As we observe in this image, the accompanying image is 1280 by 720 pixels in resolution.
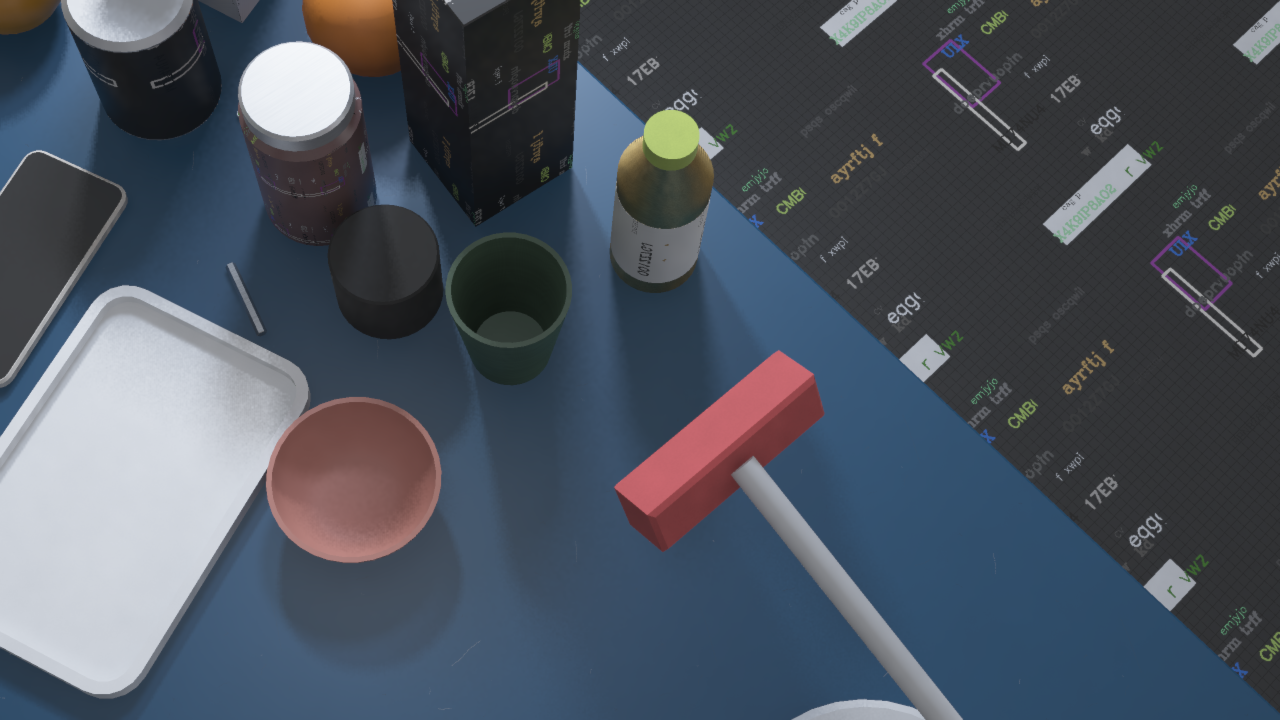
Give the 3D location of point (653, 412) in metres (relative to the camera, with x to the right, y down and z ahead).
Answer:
(0.008, 0.031, 1.053)

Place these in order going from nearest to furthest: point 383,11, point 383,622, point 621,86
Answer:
point 383,622
point 383,11
point 621,86

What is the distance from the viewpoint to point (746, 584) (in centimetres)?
101.7

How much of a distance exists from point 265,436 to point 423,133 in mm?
204

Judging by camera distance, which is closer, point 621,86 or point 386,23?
point 386,23

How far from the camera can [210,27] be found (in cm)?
113.3

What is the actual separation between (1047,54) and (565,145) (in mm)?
1275

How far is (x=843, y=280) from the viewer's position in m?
2.069

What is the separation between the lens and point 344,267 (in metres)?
1.018

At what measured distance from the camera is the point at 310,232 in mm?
1057

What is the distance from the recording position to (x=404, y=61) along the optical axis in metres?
1.015

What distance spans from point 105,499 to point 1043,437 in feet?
4.116

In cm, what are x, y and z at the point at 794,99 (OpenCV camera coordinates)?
(18.7, -31.5, 215.6)

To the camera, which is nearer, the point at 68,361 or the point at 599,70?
the point at 68,361

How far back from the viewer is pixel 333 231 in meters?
1.060

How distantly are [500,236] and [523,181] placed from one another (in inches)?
3.63

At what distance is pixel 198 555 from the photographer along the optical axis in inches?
39.45

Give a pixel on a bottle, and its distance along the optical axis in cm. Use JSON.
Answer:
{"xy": [661, 204], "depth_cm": 98.1}
